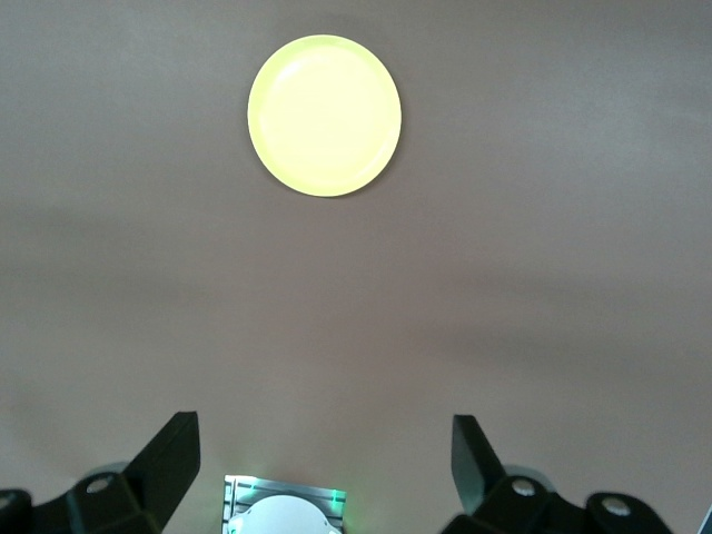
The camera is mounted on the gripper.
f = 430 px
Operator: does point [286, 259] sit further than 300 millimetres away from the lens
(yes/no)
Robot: yes
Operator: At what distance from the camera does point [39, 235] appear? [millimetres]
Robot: 585 millimetres
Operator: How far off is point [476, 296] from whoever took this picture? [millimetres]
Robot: 591 millimetres
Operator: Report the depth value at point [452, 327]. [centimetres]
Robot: 60.4 centimetres
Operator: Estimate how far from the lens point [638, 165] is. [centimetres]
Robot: 53.7 centimetres
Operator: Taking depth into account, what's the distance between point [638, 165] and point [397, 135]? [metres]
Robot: 0.306 metres
